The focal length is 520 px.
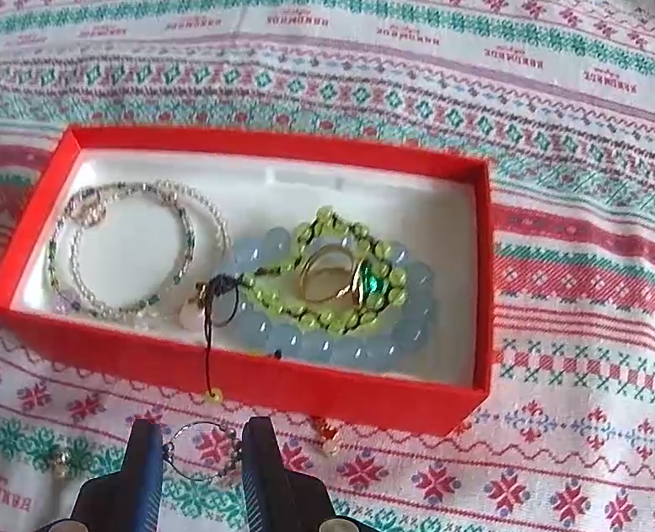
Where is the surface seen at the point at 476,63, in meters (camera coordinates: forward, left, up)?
(0.306, -0.100, 0.127)

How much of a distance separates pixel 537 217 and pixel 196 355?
0.574ft

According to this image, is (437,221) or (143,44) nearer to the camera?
(437,221)

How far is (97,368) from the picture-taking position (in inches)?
7.80

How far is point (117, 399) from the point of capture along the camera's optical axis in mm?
198

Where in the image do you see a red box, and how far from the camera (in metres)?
(270, 378), 0.166 metres

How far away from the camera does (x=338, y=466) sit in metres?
0.185

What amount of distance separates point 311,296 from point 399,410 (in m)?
0.050

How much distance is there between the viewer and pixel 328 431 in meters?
0.194

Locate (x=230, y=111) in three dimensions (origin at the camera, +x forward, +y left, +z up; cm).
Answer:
(26.4, 4.9, 8.2)

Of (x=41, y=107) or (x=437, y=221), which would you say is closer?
(x=437, y=221)

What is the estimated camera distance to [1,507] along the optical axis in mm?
168

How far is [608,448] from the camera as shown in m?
0.187

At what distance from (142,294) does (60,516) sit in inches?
3.81

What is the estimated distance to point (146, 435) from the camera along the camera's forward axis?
0.104 m

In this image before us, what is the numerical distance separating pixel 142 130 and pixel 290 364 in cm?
12.0

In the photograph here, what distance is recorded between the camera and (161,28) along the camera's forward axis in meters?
0.323

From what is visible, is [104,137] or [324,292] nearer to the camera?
[324,292]

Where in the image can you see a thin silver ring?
[201, 452]
